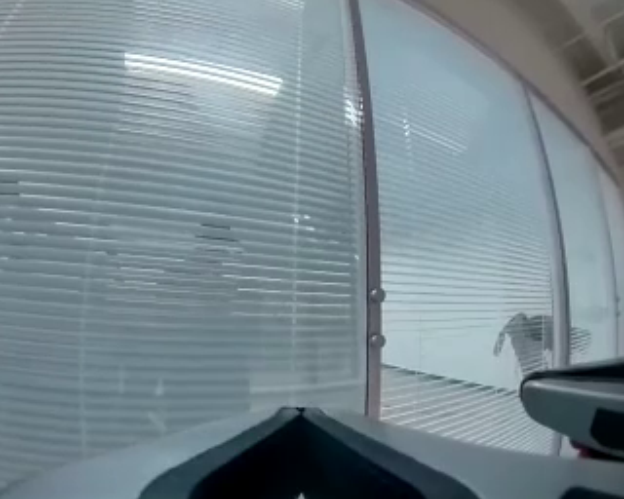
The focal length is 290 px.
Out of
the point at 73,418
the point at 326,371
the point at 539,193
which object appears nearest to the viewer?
the point at 73,418

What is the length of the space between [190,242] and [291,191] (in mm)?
226

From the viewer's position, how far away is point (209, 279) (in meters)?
0.494

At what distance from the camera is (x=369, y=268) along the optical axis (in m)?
0.641

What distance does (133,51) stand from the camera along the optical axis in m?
0.514

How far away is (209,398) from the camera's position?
444 millimetres

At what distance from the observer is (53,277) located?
382mm

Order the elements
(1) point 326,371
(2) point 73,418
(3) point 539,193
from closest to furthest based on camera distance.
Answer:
1. (2) point 73,418
2. (1) point 326,371
3. (3) point 539,193

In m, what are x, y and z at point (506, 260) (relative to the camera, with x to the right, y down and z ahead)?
(0.627, 0.026, 0.862)

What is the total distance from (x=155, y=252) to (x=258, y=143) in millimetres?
301

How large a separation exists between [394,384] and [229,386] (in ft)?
1.198

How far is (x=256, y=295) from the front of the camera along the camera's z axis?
0.522m

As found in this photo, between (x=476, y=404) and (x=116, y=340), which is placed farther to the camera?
(x=476, y=404)

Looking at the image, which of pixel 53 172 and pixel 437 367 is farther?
pixel 437 367

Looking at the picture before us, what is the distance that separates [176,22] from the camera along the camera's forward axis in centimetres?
57.1

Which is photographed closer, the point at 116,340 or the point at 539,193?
the point at 116,340

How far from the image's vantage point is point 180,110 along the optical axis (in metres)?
0.535

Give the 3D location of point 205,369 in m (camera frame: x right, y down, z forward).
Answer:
(-0.181, 0.203, 0.456)

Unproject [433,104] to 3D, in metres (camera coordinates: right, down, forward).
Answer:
(0.394, -0.473, 0.878)

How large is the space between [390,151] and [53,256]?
774 mm

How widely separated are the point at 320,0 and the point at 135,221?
34.26 inches

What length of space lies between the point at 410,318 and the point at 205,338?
455 mm

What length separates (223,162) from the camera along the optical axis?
0.550m
